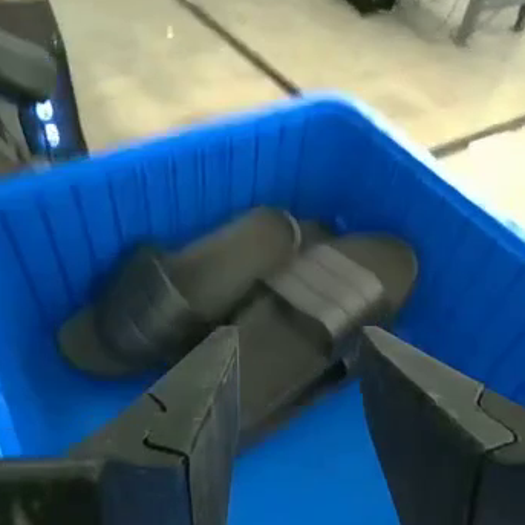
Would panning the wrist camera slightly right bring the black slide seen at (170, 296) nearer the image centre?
no
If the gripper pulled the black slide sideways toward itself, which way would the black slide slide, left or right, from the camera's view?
right
